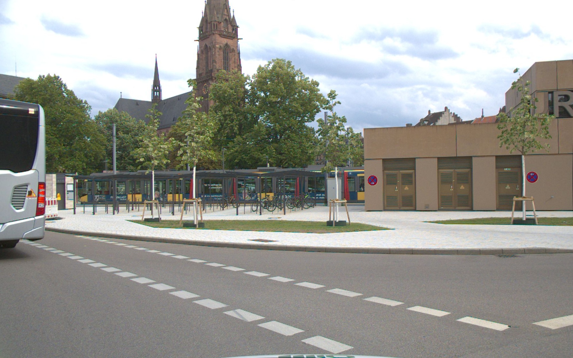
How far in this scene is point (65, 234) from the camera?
16.5 meters

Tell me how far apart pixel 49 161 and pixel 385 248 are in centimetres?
756

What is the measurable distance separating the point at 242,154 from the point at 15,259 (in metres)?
64.4

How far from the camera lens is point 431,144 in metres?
26.8

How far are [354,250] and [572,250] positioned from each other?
4.96m

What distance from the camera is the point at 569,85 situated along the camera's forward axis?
2508 centimetres

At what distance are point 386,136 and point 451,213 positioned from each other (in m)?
5.58

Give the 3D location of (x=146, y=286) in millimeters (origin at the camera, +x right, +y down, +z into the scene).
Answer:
(-2159, 1576, 7195)

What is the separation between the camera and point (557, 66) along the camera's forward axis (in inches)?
994

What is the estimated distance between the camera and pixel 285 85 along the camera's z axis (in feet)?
243

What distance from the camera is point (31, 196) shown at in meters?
9.82

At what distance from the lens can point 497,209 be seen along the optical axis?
26131 mm

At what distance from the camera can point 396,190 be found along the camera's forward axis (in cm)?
2761

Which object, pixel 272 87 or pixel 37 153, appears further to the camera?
pixel 272 87

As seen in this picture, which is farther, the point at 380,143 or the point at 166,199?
the point at 166,199

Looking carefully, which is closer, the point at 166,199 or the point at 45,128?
the point at 45,128

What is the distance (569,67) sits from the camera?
25131mm

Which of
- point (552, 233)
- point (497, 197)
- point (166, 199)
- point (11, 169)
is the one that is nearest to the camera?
point (11, 169)

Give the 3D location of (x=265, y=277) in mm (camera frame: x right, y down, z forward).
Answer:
(-426, 1579, 7846)

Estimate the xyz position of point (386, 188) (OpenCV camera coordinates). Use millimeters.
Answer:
(5466, 707, 27709)

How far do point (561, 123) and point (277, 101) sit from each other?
5429 cm

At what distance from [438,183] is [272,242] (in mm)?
16771

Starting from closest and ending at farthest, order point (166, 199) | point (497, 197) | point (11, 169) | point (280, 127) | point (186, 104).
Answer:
1. point (11, 169)
2. point (186, 104)
3. point (497, 197)
4. point (166, 199)
5. point (280, 127)
